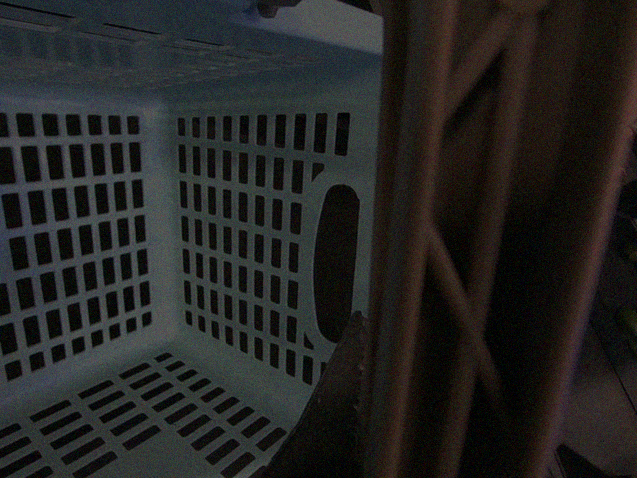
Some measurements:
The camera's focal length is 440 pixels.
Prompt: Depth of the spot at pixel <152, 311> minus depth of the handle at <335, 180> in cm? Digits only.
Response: 10.3

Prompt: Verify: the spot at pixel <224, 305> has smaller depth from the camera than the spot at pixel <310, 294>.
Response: no

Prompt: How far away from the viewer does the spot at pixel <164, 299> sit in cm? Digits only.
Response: 35.9

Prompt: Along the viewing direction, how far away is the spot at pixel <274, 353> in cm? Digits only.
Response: 31.2

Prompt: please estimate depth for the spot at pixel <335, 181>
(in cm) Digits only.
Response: 25.2

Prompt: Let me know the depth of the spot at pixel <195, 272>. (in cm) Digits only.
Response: 34.7

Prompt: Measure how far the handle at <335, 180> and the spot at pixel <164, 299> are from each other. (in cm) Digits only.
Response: 19.3

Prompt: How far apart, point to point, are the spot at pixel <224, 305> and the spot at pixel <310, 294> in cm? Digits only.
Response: 8.6

